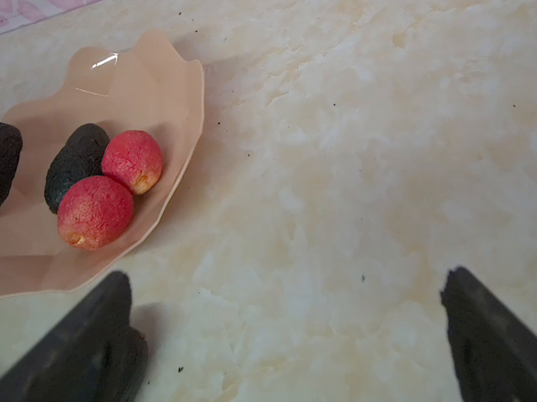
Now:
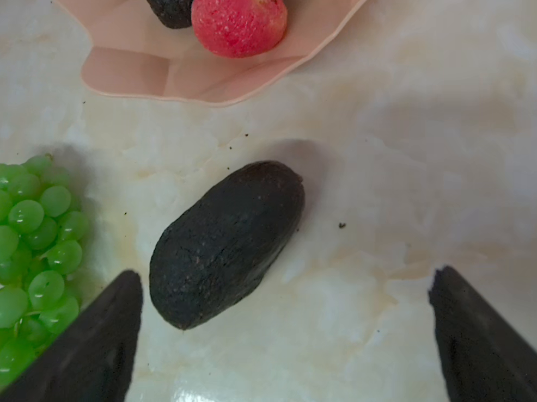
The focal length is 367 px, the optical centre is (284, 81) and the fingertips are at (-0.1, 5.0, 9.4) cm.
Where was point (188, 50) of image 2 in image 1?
[65, 247]
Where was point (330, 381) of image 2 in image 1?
out of view
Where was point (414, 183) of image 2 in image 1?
[229, 320]
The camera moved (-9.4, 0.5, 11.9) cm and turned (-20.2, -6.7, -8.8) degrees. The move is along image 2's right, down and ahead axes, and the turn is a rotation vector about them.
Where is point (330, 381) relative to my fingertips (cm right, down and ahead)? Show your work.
In image 1: out of view, so can't triangulate
Depth by eye ≈ 18.2 cm
Right of the camera ≈ 2.3 cm
Down from the camera ≈ 14.0 cm
From the fingertips = (right, down, depth) - fingertips = (2.3, 14.0, 18.2) - (-0.1, 5.0, 9.4) = (2.4, 9.0, 8.8) cm
Between the fingers? no
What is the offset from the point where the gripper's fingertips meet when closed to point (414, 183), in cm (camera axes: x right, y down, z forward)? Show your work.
In image 1: (229, 320)
Lens distortion: small
With the camera's turn undone = (229, 320) rotated by (20.2, 6.7, 8.8) degrees = (256, 157)
Disparity in x = 256 - 414 = -158 px
Pixels from centre = 256 - 284 = -28 px
Depth = (focal length · move right - pixels from centre · move ahead) / disparity = (367 · (-9.4) - (-28) · 11.9) / (-158) = (-3449.8 - (-333.2)) / (-158) = -3116.6 / (-158) = 19.7 cm
Right of the camera ≈ 7.0 cm
Down from the camera ≈ 5.2 cm
From the fingertips = (right, down, depth) - fingertips = (7.0, 5.2, 19.7) - (-0.1, 5.0, 9.4) = (7.1, 0.2, 10.3) cm
Between the fingers? no
